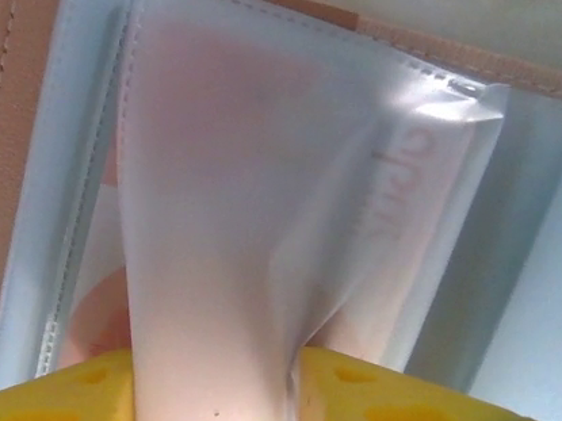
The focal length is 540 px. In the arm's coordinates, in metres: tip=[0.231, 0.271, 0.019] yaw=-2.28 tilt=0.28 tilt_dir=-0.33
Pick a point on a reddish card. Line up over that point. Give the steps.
Reddish card: pixel (226, 92)
Spot straight below the gripper: (223, 374)
Error right in the image ≈ 0.000 m
Error up in the image ≈ 0.049 m
Image right, in the arm's axes = (cos(yaw), sin(yaw)) = (cos(-2.28), sin(-2.28)) = (-0.651, -0.759)
Image up, in the arm's axes = (-sin(yaw), cos(yaw)) = (0.759, -0.651)
Move = error right × image right + error up × image up = 0.000 × (-0.651, -0.759) + 0.049 × (0.759, -0.651) = (0.037, -0.032) m
Goal = tip + move = (0.231, 0.271) + (0.037, -0.032) = (0.268, 0.239) m
Distance to move = √(0.037² + (-0.032)²) = 0.049 m
Lined up before the move (within 0.02 m)? 0.049 ≥ 0.02, so no
